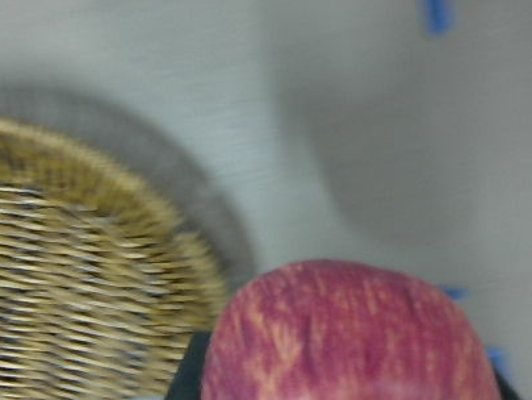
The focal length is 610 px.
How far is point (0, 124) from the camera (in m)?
0.254
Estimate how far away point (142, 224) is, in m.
0.279
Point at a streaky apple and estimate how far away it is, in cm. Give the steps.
Location: (348, 374)
Opposite edges: (204, 371), (493, 371)
Apparent size = 493 - 204 = 289 px
Physical size ≈ 5.5 cm
Distance from the camera = focal length · physical size / apparent size = 610 · 5.5 / 289 = 11.6 cm
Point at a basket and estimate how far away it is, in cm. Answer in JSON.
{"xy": [24, 273], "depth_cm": 29.1}
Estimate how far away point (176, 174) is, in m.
0.288
